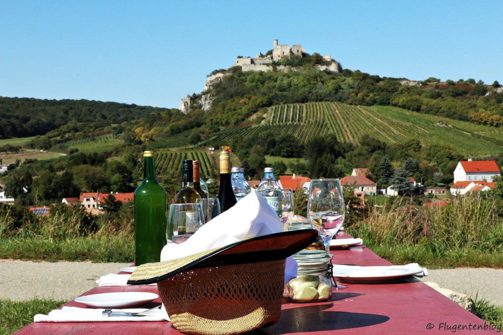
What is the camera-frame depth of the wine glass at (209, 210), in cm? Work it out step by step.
Opposite edges: (199, 199), (208, 221)
True size parallel to the image plane ≈ 8.7 cm
Apparent size = √((208 - 199)² + (221 - 199)²) = 24 px
Focal length ≈ 450 px
Distance from the camera = focal length × true size / apparent size = 450 × 8.7 / 24 = 163.1 cm
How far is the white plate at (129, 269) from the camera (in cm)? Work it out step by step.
Opposite edges: (120, 268), (135, 268)
True size parallel to the image plane ≈ 6.2 cm
Apparent size = 135 - 120 = 15 px
Distance from the camera = focal length × true size / apparent size = 450 × 6.2 / 15 = 186.0 cm
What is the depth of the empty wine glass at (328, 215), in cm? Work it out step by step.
Opposite edges: (324, 178), (328, 253)
True size parallel to the image plane ≈ 25.0 cm
Apparent size = √((328 - 324)² + (253 - 178)²) = 75 px
Distance from the camera = focal length × true size / apparent size = 450 × 25.0 / 75 = 150.0 cm
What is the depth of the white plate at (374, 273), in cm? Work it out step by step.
Opposite edges: (333, 274), (427, 273)
True size parallel to the image plane ≈ 31.4 cm
Apparent size = √((427 - 333)² + (274 - 273)²) = 94 px
Distance from the camera = focal length × true size / apparent size = 450 × 31.4 / 94 = 150.3 cm
